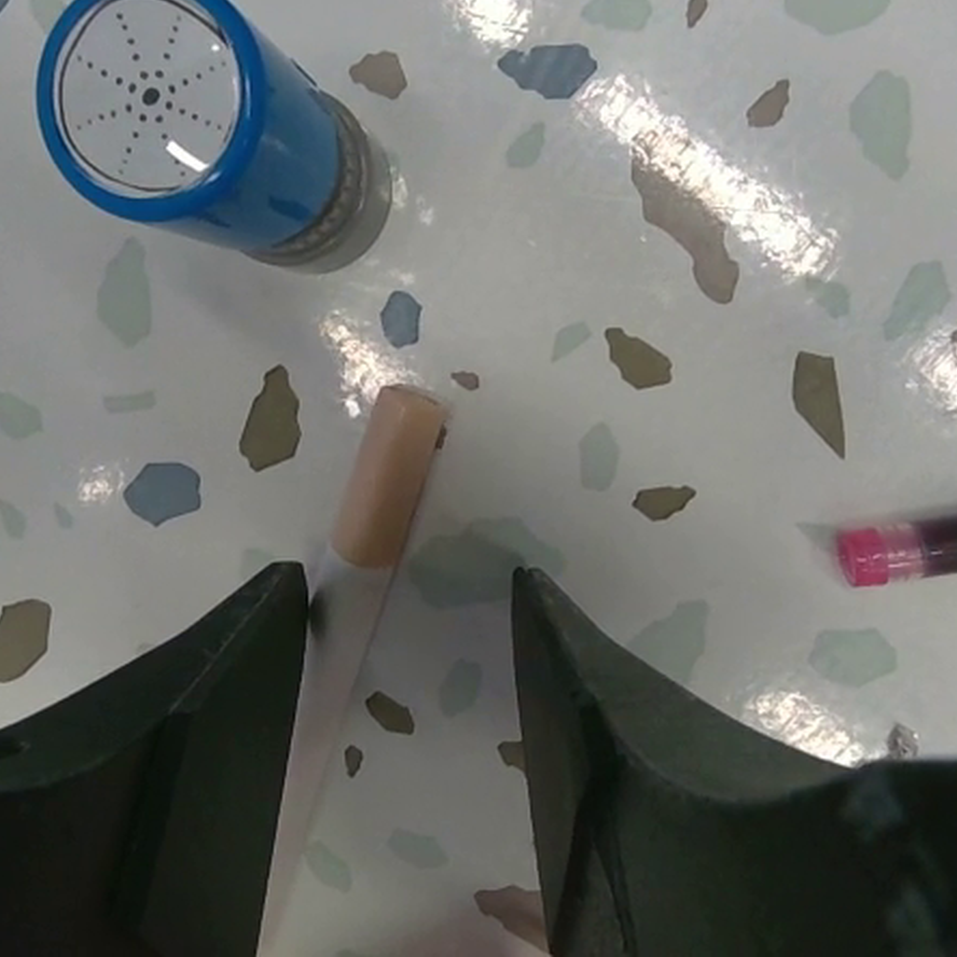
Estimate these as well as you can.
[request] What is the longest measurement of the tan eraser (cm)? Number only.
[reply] 3.3
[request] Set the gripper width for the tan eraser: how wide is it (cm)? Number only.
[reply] 1.2
